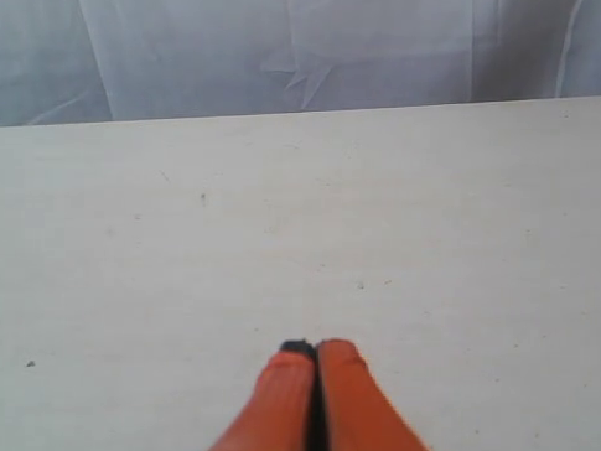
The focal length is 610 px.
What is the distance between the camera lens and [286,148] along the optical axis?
60.6cm

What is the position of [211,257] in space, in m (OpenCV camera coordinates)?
(-0.067, 0.024, 0.458)

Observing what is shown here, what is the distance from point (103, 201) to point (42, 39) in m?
0.341

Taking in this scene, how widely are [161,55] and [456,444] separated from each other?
61.8 cm

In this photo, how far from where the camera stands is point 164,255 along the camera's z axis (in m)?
0.464

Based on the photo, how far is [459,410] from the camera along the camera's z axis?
0.327 metres

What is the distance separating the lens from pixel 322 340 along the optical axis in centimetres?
37.6

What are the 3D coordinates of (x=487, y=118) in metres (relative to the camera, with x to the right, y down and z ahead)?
(0.197, -0.113, 0.639)

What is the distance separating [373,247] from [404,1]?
15.48 inches

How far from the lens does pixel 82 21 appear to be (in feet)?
2.464

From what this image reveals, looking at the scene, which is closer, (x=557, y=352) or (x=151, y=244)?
(x=557, y=352)

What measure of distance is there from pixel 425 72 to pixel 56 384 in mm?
582

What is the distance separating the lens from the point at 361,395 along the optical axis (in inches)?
3.66

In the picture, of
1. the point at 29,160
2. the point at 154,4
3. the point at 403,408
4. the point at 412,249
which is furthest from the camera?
the point at 154,4

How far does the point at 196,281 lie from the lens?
43.4 centimetres

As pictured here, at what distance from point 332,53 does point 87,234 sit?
0.405 metres

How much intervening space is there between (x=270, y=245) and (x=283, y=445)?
0.388 meters

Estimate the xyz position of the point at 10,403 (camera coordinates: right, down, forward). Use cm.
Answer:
(-16.2, 10.0, 35.2)

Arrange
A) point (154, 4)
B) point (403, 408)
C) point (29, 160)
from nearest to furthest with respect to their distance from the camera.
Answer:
point (403, 408)
point (29, 160)
point (154, 4)

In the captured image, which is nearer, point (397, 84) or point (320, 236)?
point (320, 236)

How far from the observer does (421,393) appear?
33.8cm

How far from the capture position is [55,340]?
392 mm
